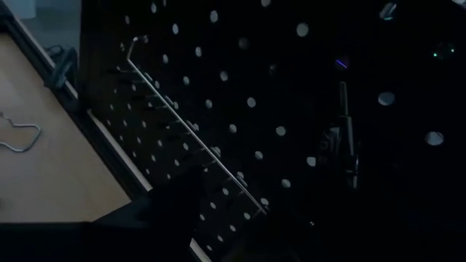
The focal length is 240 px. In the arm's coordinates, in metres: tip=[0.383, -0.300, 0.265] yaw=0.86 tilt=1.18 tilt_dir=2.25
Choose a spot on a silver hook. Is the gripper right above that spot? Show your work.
Silver hook: pixel (18, 150)
Spot straight below the gripper: below the image
Gap right in the image ≈ -0.221 m
Gap up in the image ≈ 0.143 m
Image right, in the arm's axes = (cos(yaw), sin(yaw)) = (cos(0.86), sin(0.86)) = (0.652, 0.758)
Image up, in the arm's axes = (-sin(yaw), cos(yaw)) = (-0.758, 0.652)
Move = gap right × image right + gap up × image up = -0.221 × (0.652, 0.758) + 0.143 × (-0.758, 0.652) = (-0.252, -0.074) m
Goal = tip + move = (0.383, -0.300) + (-0.252, -0.074) = (0.131, -0.374) m
Length of the move = √((-0.252)² + (-0.074)²) = 0.263 m
Lined up (within 0.02 m)? 0.263 ≥ 0.02, so no
